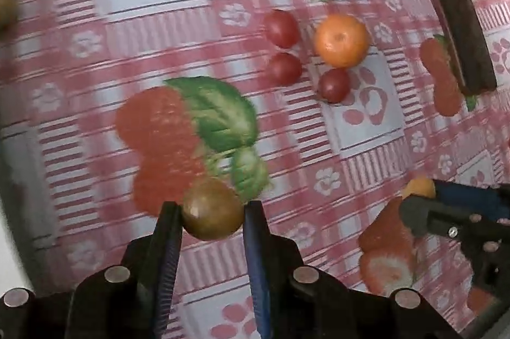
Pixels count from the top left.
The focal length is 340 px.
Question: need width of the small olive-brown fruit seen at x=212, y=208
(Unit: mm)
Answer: 23 mm

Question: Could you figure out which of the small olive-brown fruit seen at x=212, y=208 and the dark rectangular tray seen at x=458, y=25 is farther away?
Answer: The dark rectangular tray

